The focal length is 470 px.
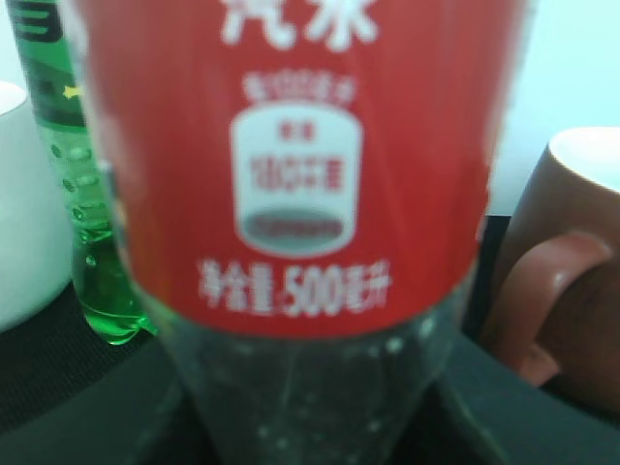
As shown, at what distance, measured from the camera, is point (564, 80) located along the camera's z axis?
333 millimetres

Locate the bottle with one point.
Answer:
[311, 426]

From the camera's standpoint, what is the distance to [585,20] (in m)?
0.31

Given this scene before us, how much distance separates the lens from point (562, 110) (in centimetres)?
34.4

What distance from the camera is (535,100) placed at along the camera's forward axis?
340 millimetres

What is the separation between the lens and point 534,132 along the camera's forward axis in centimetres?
35.2

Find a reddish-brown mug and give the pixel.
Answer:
(568, 262)
